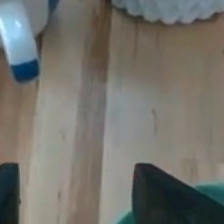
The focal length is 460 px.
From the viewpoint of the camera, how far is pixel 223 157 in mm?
289

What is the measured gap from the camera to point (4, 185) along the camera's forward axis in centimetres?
8.9

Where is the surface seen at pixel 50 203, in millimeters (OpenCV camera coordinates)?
(-38, 55, 272)

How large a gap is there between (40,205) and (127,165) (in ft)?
0.190

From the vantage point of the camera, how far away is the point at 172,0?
10.94 inches

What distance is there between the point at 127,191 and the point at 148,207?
0.185 m

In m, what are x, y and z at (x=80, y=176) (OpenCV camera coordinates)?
(-0.020, 0.039, 0.278)

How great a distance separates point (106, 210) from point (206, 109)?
0.089 meters

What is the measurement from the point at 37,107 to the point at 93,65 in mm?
46

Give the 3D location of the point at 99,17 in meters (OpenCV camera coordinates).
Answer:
(-0.010, -0.064, 0.311)

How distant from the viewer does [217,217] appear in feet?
0.263

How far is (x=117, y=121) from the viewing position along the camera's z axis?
0.290 meters

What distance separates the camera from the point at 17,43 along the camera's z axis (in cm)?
21.6

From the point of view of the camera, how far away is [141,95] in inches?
11.69

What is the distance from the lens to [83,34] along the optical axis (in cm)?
30.7

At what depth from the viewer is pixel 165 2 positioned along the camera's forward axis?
0.921 ft
